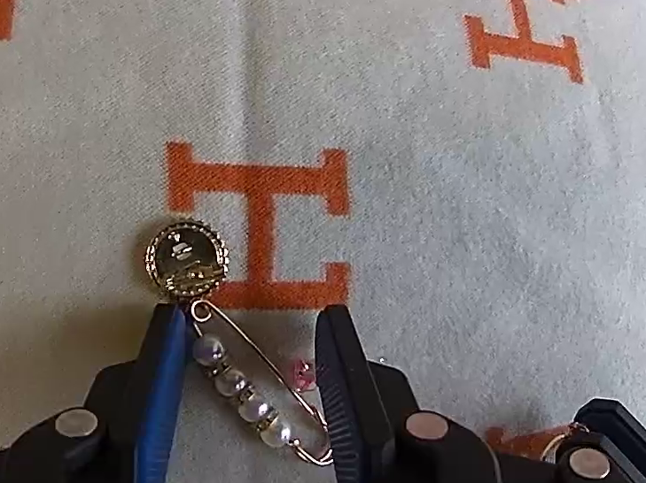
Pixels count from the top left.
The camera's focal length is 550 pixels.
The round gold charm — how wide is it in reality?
0.018 meters
